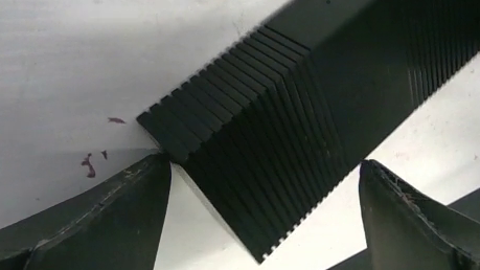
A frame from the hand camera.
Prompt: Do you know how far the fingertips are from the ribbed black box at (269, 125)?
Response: 18 millimeters

